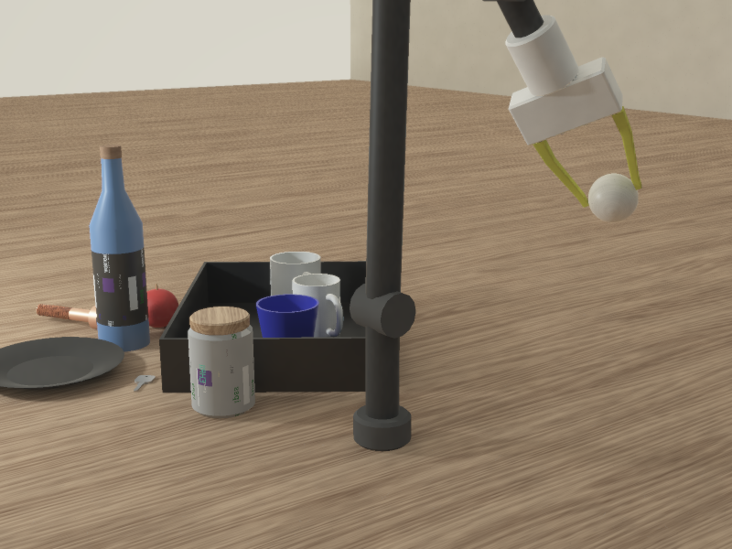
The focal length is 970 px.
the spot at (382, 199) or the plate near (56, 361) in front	The spot at (382, 199).
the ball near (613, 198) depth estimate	4 ft.
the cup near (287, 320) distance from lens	4 ft.
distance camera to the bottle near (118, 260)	5 ft.
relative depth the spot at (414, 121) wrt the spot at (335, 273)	9 ft.
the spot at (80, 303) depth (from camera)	6 ft.
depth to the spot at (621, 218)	4 ft.
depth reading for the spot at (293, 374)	4 ft.
